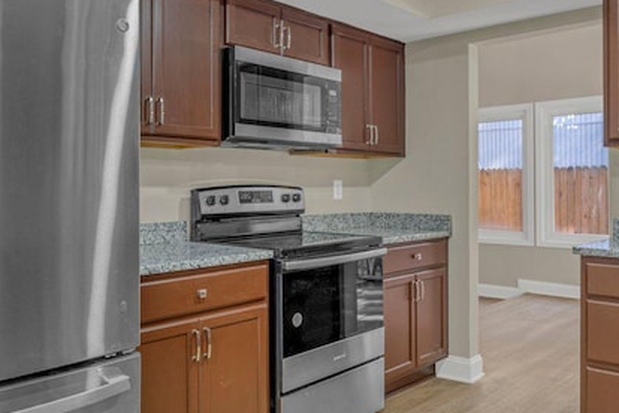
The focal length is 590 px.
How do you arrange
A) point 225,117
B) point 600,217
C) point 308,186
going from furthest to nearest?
1. point 600,217
2. point 308,186
3. point 225,117

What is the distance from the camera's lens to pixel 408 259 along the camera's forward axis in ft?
11.2

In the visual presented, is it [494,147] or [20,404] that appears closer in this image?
[20,404]

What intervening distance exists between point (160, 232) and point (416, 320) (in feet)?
5.28

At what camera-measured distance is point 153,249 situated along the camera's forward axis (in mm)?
2632

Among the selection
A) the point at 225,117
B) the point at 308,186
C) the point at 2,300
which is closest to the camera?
the point at 2,300

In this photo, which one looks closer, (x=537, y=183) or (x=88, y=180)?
(x=88, y=180)

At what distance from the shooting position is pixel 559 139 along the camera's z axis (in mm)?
6400

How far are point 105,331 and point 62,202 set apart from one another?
1.25 feet

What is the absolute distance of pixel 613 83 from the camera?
9.30 feet

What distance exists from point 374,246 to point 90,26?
187cm

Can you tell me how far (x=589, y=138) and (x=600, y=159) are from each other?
9.4 inches

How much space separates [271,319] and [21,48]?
1.55m

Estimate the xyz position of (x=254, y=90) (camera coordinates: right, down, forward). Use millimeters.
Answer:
(-264, -558, 2853)

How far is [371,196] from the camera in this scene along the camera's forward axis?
4.12 m

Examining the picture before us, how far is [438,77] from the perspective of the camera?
379 centimetres

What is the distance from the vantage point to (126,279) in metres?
1.67

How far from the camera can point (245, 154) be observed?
3.26m

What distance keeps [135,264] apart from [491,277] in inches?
226

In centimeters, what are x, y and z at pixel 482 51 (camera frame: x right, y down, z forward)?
(195, -175, 676)

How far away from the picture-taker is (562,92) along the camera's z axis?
245 inches

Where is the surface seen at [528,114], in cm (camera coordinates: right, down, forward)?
(239, -100, 654)

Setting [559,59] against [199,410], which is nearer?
[199,410]
